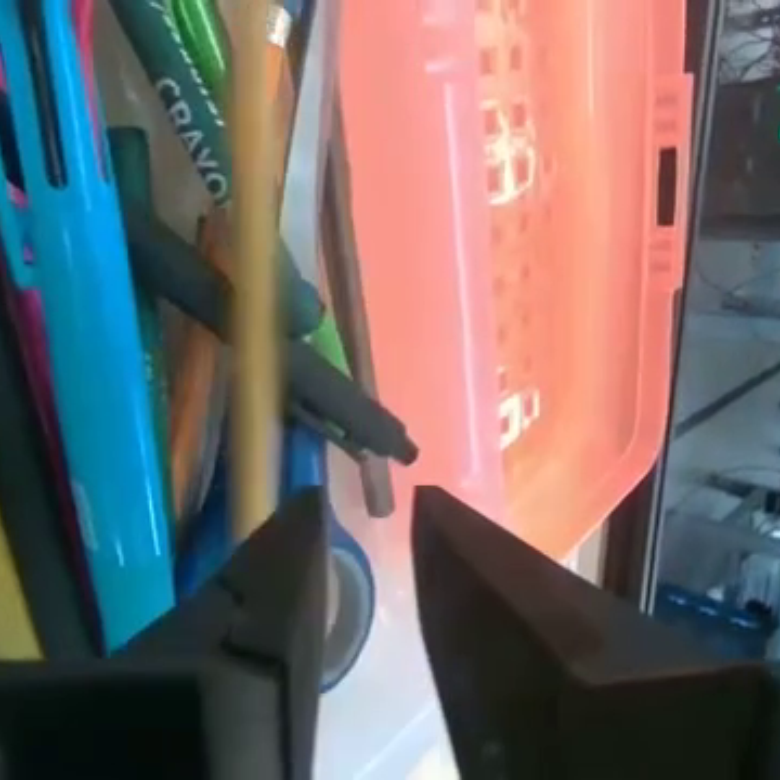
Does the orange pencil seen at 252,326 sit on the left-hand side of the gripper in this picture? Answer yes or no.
yes
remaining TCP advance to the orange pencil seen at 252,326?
Looks like 31 mm.
